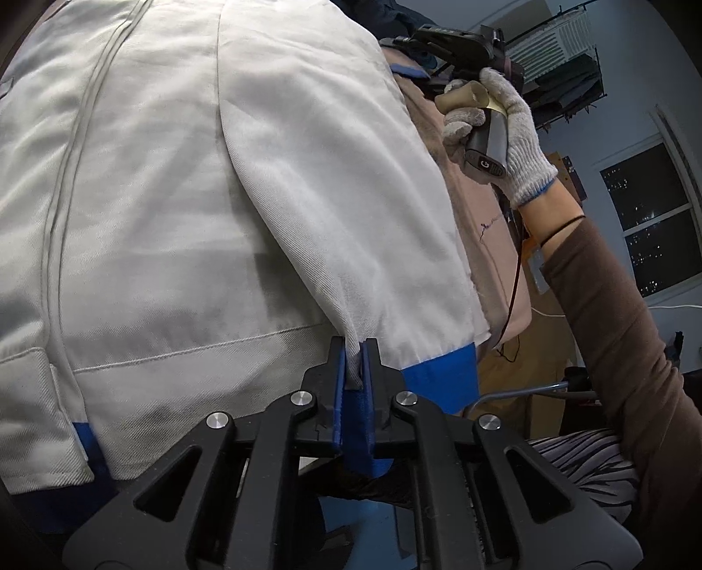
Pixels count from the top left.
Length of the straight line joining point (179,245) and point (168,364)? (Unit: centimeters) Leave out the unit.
6.2
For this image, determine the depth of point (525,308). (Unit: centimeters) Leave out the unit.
36.5
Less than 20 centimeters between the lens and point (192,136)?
yes
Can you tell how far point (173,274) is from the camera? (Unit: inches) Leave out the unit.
4.5
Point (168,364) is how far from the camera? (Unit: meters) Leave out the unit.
0.106
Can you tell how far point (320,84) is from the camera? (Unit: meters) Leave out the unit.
0.190
